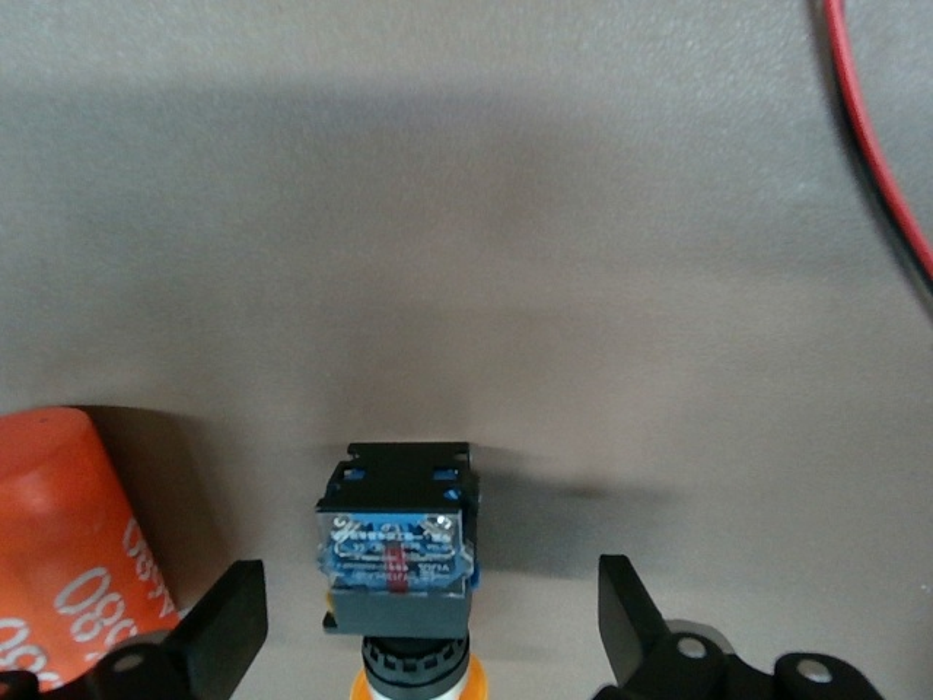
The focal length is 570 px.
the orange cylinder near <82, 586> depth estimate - 134 mm
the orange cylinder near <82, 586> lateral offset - 82 mm left
